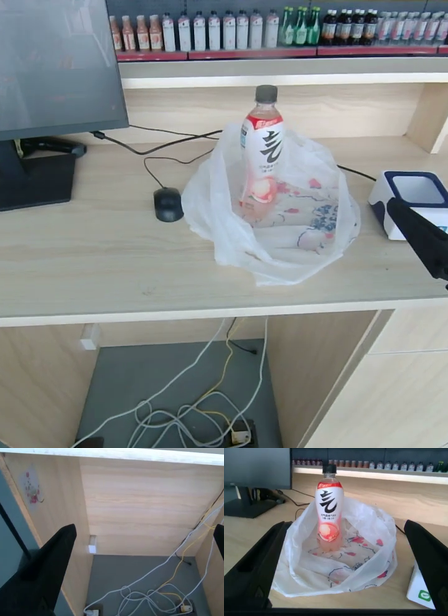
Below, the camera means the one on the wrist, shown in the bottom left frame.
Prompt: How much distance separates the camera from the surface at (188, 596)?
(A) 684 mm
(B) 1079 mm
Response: (B) 1079 mm

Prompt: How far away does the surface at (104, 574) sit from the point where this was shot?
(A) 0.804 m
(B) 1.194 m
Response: (B) 1.194 m

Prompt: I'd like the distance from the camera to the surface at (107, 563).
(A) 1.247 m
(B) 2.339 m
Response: (A) 1.247 m

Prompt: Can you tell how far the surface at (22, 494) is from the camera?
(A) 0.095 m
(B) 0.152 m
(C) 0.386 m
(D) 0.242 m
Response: (C) 0.386 m

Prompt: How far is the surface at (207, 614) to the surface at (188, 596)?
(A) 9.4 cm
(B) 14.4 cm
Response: (B) 14.4 cm

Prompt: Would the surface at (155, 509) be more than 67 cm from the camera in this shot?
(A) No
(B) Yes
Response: (B) Yes

